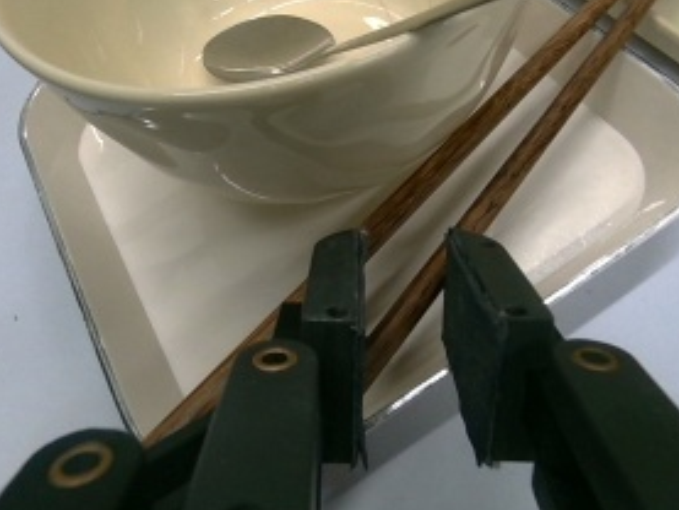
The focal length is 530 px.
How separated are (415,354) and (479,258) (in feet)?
0.135

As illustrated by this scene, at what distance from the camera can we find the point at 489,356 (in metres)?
0.075

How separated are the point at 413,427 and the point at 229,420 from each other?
6.8 centimetres

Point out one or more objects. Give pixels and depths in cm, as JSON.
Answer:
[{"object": "small dish", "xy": [614, 197], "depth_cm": 13.5}]

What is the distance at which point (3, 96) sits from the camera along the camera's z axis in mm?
195

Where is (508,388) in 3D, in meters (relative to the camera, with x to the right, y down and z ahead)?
(0.023, 0.019, 0.073)

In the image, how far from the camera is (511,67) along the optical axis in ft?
0.525

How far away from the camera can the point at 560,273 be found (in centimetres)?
12.5

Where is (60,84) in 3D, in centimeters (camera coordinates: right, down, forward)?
(-4.6, -2.8, 8.7)

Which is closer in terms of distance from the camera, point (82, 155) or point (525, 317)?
point (525, 317)

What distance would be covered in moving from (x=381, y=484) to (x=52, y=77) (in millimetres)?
100

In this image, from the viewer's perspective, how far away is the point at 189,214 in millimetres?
154

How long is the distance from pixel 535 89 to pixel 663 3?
5.4 cm

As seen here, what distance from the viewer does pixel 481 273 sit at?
8.5cm

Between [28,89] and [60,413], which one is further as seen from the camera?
[28,89]

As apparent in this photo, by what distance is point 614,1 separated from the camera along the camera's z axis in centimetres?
15.6

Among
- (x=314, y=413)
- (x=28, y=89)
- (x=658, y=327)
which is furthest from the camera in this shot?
(x=28, y=89)

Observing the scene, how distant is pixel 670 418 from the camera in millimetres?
58
